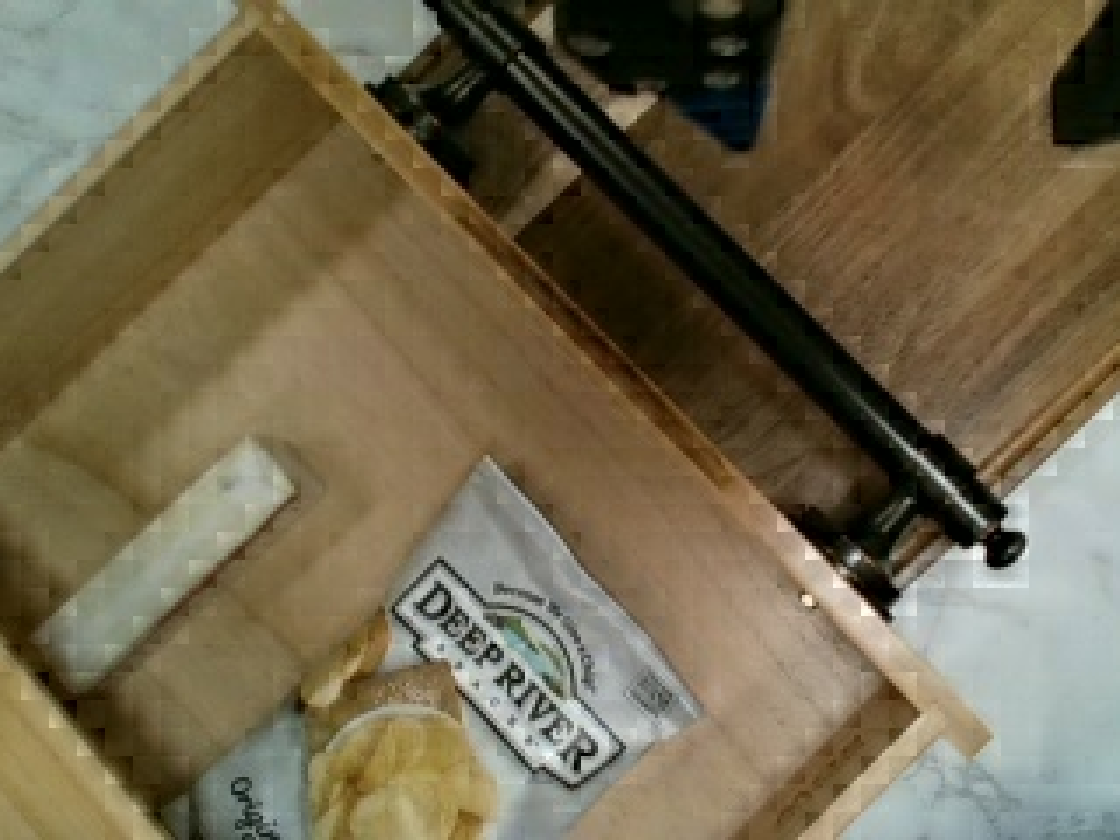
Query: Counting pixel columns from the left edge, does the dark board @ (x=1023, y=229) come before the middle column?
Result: No
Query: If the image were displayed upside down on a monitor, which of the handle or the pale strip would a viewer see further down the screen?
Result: The handle
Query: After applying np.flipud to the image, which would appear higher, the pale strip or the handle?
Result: The pale strip
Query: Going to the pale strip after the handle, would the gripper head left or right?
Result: Left
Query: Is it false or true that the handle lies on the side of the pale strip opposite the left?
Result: True
